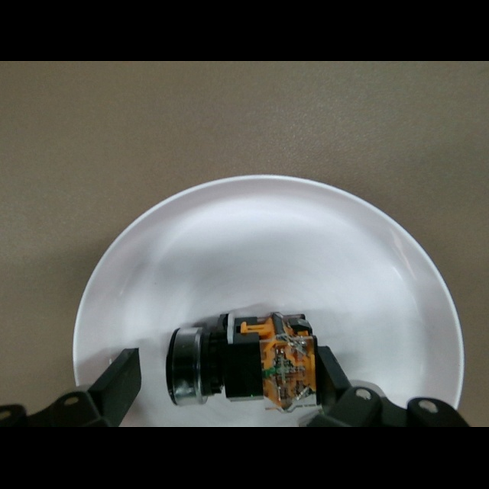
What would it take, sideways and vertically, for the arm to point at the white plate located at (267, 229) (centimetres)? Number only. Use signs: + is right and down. (+2, -7)
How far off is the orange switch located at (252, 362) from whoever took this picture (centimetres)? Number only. 13
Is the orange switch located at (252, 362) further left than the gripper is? no
